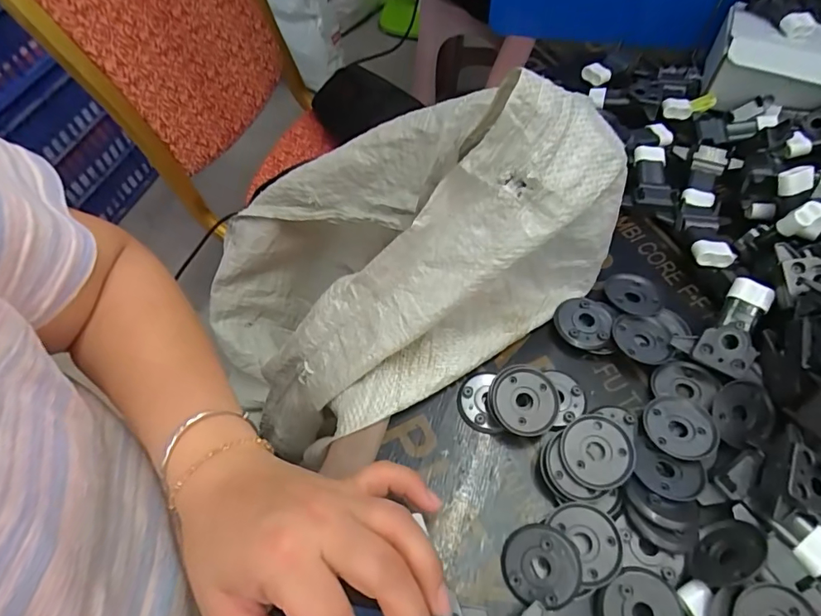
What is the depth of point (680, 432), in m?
0.296
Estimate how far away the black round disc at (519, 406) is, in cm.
30.9
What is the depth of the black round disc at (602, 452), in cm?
29.0
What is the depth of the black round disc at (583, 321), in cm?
34.7
